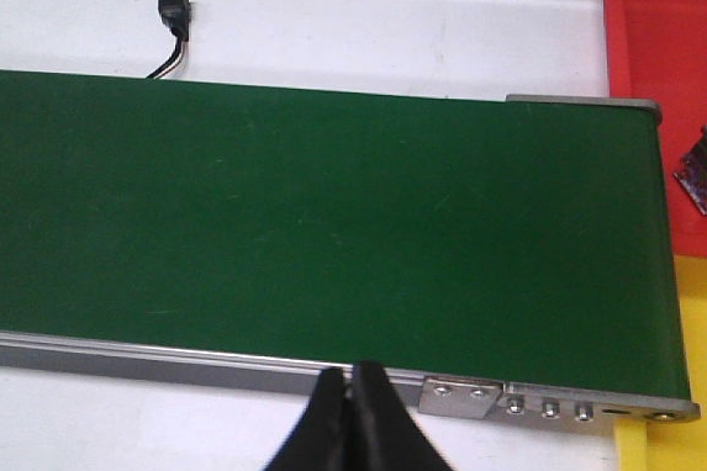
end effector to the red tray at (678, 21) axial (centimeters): 35.9
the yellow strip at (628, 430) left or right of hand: right
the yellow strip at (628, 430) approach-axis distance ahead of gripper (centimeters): 14.1
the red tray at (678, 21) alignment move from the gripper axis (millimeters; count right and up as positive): (+224, +68)
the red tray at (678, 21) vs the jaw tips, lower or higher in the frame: higher
